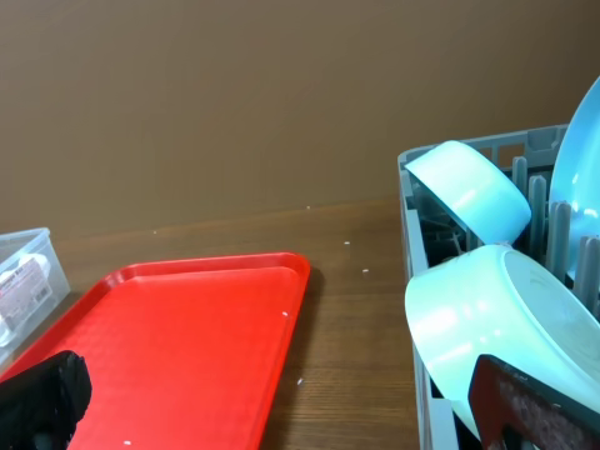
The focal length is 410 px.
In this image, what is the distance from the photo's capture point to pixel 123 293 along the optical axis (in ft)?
1.718

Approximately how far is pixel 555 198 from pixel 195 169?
48.6cm

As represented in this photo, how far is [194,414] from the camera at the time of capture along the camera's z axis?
0.323 meters

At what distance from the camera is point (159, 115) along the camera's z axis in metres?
0.614

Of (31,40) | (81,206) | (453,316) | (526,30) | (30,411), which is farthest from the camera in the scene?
(81,206)

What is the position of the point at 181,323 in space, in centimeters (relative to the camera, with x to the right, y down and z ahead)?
(-12.9, 10.7, 43.7)

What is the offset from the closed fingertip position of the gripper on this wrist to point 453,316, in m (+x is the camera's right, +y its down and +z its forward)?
(0.078, 0.009, 0.100)

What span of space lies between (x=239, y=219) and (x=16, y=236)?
1.048 ft

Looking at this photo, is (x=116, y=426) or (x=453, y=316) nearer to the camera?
(x=453, y=316)

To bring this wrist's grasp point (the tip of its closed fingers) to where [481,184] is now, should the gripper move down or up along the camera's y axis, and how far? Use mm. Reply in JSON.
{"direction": "up", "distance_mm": 67}

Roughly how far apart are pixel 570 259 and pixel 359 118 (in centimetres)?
32.4

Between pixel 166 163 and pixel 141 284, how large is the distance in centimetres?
21.5

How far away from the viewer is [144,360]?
0.394 metres

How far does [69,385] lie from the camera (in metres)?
0.084

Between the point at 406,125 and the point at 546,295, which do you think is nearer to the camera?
the point at 546,295

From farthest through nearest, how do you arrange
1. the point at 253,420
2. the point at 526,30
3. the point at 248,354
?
the point at 526,30 → the point at 248,354 → the point at 253,420

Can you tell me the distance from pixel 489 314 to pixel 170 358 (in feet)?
1.007

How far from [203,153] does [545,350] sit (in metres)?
0.551

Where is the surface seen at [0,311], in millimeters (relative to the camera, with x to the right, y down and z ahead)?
(-336, 97, 432)

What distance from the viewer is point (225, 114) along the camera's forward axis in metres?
0.599

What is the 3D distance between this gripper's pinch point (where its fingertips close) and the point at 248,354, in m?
0.293

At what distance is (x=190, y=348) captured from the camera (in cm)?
39.7

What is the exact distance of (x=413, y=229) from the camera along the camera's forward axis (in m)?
0.315

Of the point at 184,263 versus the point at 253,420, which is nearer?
the point at 253,420

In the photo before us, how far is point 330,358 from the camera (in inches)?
13.90

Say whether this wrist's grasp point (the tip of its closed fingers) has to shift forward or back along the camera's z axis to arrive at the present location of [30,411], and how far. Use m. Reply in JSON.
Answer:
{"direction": "back", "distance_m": 0.023}

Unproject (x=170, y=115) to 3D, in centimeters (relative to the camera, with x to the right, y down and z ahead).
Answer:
(-19.9, -16.8, 61.1)
